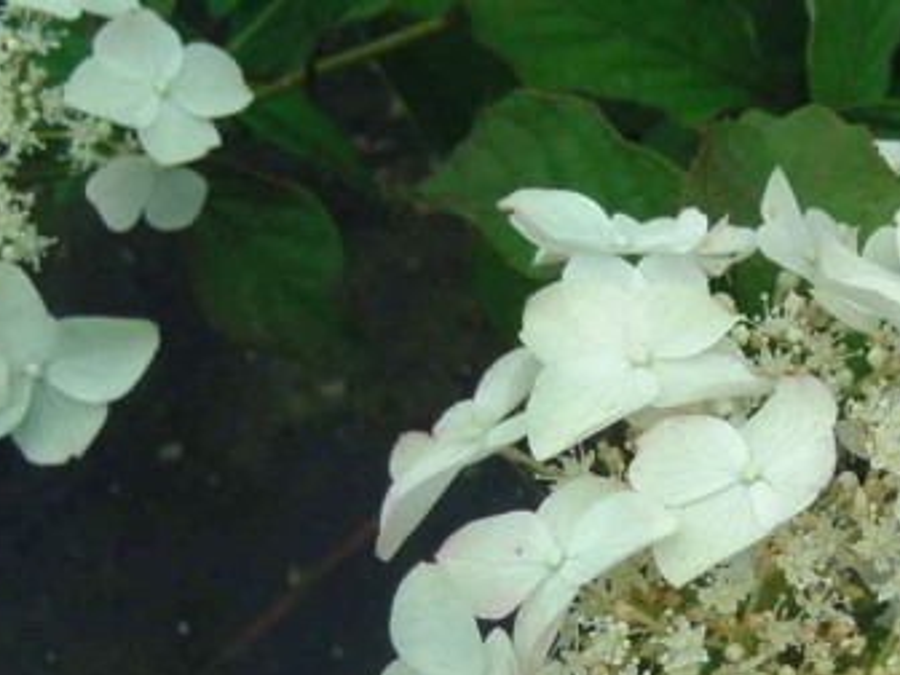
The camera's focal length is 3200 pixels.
Which is the more distant of the green leaf at (547, 164) and the white flower cluster at (807, 646)?
Answer: The green leaf is further away.
So how far away from us is the flower stem at (360, 54) in this picture?
Answer: Estimated at 26.0 inches.
